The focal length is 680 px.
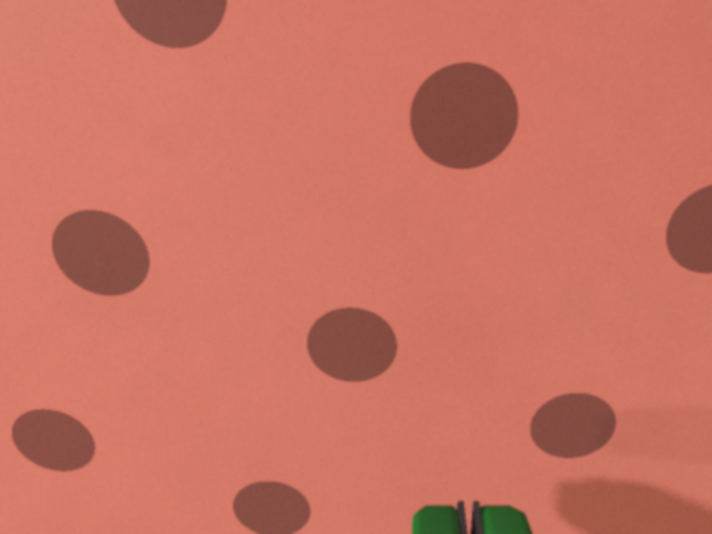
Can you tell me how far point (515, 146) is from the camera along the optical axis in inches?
3.13

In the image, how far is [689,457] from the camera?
10.0 cm

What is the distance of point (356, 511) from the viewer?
0.110 metres

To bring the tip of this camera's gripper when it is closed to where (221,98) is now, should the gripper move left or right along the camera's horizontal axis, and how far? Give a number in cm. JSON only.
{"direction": "left", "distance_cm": 2.9}

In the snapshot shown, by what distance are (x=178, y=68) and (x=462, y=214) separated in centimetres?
3.7

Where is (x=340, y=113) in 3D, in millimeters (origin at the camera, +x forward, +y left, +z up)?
(79, 2, 18)

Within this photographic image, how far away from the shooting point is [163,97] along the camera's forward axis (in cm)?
8.0

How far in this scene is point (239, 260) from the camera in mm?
90

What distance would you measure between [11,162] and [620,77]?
0.239ft

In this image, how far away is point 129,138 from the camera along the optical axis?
0.083 meters

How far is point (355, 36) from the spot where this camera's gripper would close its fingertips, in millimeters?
60

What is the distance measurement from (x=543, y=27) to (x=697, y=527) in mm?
84

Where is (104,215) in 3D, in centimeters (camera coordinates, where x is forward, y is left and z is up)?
(8.8, 3.2, 0.6)

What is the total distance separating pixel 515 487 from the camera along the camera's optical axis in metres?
0.106

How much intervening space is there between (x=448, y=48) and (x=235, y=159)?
28 mm

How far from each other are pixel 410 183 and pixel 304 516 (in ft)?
0.198

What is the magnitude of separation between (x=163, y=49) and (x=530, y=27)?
0.134ft

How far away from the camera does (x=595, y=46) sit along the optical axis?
0.241 ft

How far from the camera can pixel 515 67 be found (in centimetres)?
7.5

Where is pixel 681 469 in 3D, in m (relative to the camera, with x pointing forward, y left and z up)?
(0.102, -0.050, -0.031)

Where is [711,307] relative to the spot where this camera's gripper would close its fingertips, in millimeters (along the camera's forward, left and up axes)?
(3, -33, 27)
